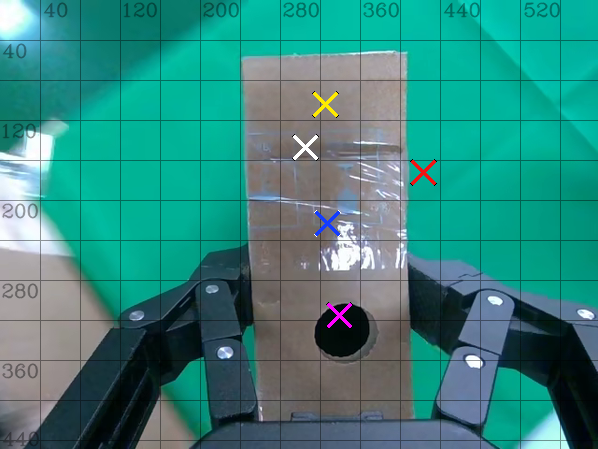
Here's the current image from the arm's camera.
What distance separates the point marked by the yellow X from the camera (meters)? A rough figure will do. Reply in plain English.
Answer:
Roughly 0.13 metres from the viewpoint.
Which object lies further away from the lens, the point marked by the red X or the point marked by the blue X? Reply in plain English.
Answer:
The point marked by the red X is more distant.
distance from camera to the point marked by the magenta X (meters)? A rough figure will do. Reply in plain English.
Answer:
Approximately 0.14 metres.
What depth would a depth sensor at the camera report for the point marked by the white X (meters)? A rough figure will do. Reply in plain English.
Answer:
Estimated at 0.13 metres.
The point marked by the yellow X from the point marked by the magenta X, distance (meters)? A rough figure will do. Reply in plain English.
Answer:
About 0.07 metres apart.
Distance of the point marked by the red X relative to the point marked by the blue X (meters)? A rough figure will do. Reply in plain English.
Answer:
Roughly 0.18 metres in a straight line.
